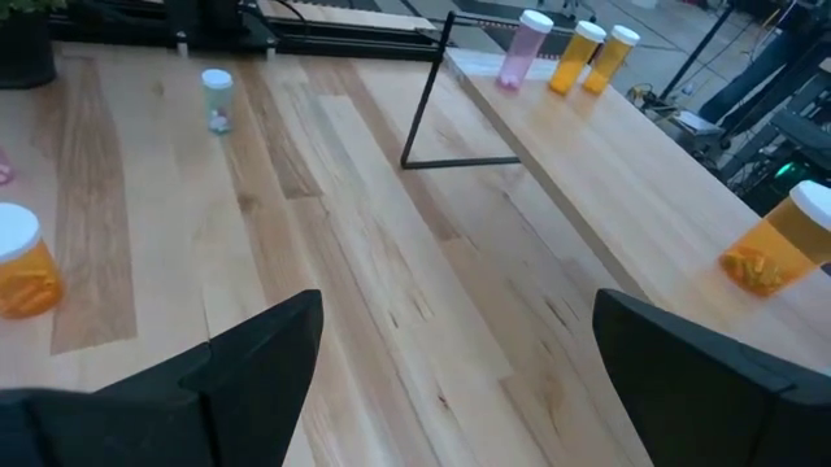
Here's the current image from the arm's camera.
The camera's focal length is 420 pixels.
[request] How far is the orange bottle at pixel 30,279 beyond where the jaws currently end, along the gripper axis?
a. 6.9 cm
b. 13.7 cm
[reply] b.
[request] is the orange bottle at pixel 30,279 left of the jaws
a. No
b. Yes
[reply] b.
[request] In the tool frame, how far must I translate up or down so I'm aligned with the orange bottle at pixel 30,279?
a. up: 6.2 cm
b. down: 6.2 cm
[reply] b.
